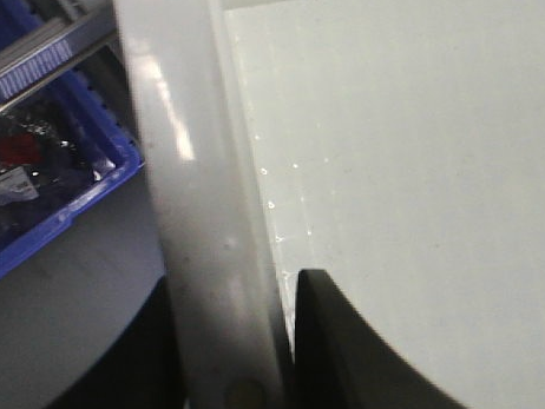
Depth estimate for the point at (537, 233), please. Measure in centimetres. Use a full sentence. The point at (537, 233) lies at roughly 32.4 centimetres from the camera.
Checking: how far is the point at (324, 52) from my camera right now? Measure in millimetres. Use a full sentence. In camera coordinates, the point at (324, 52) has a depth of 284 millimetres.
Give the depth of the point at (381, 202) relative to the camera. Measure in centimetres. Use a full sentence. The point at (381, 202) sits 28.9 centimetres from the camera.
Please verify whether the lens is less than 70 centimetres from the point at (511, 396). Yes.
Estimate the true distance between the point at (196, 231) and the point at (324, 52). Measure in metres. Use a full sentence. The 3D distance between the point at (196, 231) and the point at (324, 52) comes to 0.215 metres.
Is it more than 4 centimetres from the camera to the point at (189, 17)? Yes.
